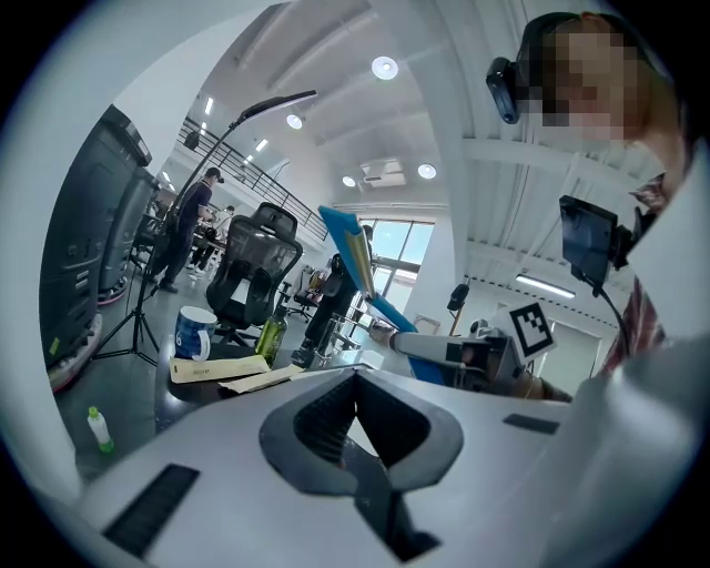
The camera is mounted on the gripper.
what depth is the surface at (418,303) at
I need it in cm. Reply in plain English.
The range from the camera to the surface at (418,303) is 457 cm.
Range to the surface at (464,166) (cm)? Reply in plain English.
From where the picture was taken, the surface at (464,166) is about 126 cm away.
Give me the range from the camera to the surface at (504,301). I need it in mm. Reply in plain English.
The surface at (504,301) sits 3429 mm from the camera.
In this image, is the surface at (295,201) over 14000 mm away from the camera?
No
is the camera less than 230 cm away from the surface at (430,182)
No
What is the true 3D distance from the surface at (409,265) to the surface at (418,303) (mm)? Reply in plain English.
The vector from the surface at (409,265) to the surface at (418,303) has a length of 1290 mm.
